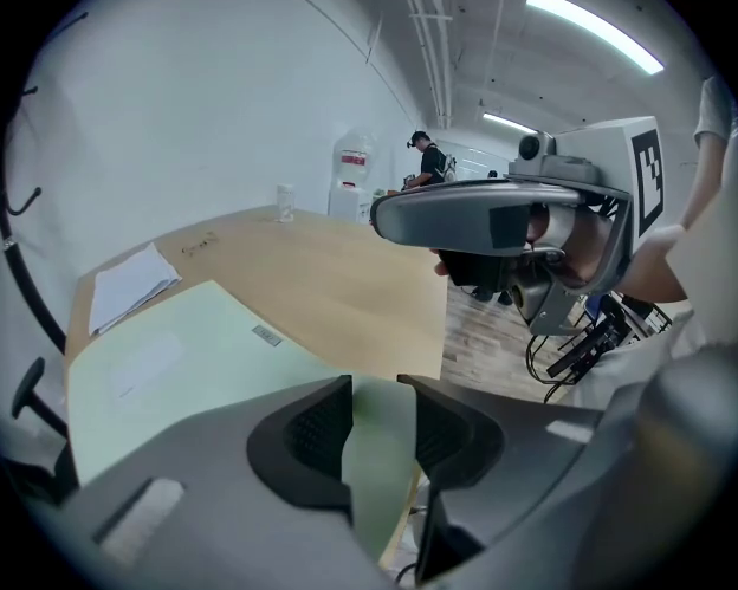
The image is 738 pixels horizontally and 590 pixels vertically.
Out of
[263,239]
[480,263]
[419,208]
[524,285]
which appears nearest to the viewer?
[419,208]

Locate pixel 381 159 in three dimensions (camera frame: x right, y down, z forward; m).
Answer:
(0.155, -1.725, 1.930)

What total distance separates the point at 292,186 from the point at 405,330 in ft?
2.142

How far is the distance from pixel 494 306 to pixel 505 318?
0.218 metres

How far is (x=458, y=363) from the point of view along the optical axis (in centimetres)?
123.7

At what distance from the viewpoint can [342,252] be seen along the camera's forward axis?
1.594 feet

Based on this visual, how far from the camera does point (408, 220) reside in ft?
0.264

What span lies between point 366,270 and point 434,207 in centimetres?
34.8

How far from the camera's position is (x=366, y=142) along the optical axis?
1136 millimetres

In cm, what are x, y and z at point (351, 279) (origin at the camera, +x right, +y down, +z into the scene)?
(-3.6, -3.3, 37.6)

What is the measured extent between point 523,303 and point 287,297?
0.316 m

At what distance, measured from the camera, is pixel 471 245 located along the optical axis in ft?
0.248

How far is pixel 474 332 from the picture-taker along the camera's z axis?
5.050ft

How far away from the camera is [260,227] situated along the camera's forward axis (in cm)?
57.5

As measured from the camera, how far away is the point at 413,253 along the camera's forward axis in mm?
569

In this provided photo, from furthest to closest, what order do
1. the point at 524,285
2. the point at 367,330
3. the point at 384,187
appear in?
the point at 384,187, the point at 367,330, the point at 524,285

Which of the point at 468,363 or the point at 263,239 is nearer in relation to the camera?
the point at 263,239

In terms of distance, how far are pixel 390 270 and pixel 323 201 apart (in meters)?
1.250

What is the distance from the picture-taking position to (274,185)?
0.882 meters

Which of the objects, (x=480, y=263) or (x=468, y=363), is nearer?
(x=480, y=263)

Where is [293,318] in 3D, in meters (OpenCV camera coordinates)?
(-0.114, 0.036, 0.259)

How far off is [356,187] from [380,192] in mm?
1025

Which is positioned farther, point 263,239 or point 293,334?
point 263,239
